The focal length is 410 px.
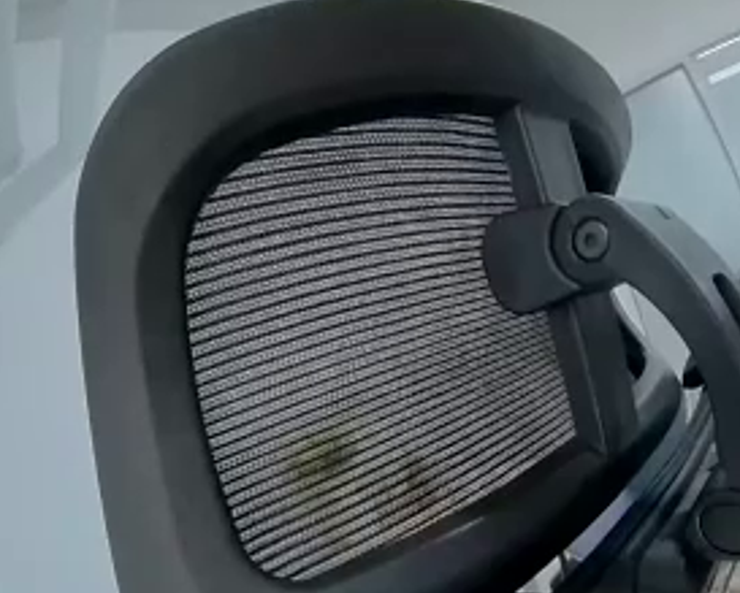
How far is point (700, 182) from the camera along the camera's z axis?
6.904 ft

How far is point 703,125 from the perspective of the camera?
2.04 m

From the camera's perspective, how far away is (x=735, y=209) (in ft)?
6.29

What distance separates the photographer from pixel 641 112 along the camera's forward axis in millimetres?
2390

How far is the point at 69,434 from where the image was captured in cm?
75.9

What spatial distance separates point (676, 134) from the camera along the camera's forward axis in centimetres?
220.8

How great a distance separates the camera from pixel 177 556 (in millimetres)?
80

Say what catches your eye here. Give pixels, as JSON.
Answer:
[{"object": "mesh headrest", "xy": [370, 356]}]

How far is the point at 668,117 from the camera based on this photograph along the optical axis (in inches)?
88.16

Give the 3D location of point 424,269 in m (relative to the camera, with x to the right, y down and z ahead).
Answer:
(0.015, -0.008, 0.122)
